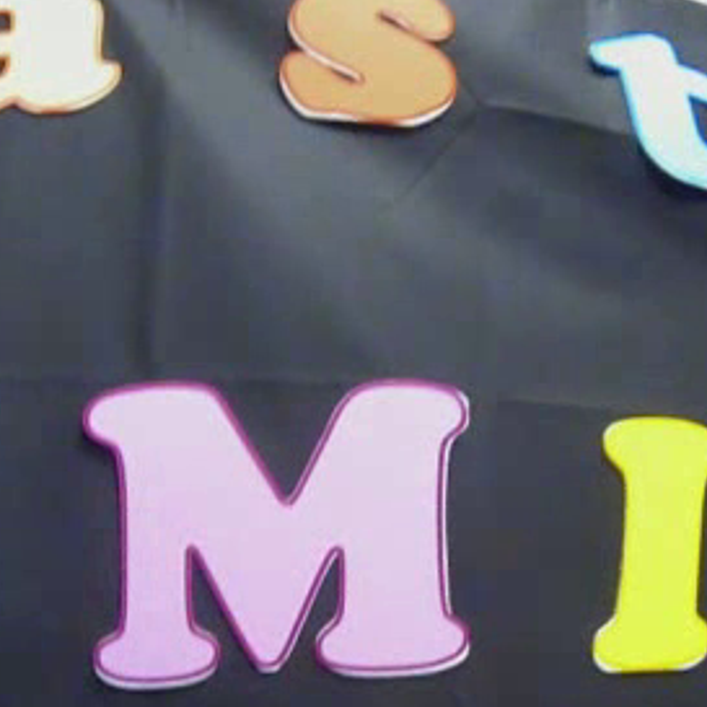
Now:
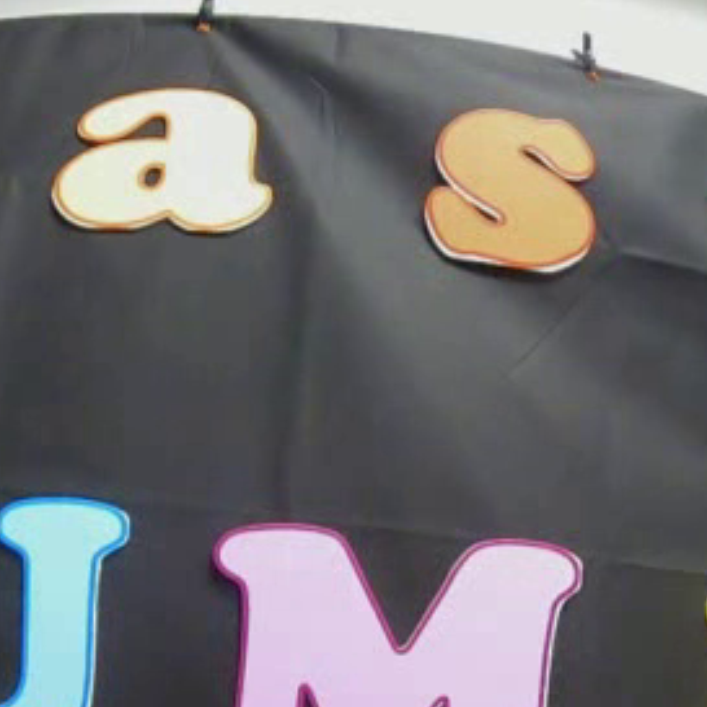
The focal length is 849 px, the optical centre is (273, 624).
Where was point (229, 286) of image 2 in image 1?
[81, 160]
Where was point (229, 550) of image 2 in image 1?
[98, 415]
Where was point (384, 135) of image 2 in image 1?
[235, 10]
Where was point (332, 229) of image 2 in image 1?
[185, 98]
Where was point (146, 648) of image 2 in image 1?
[24, 527]
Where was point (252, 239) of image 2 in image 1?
[102, 114]
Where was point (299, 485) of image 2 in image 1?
[165, 344]
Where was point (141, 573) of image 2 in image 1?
[11, 451]
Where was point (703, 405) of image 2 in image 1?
[581, 247]
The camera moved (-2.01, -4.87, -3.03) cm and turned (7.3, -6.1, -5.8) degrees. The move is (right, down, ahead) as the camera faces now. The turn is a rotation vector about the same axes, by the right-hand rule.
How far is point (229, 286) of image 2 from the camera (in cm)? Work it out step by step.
In image 1: (81, 160)
Lens distortion: too large to triangulate
Depth by eye ≈ 84.8 cm
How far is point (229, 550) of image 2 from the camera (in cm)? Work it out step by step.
In image 1: (98, 415)
Lens distortion: too large to triangulate
Depth by eye ≈ 82.8 cm
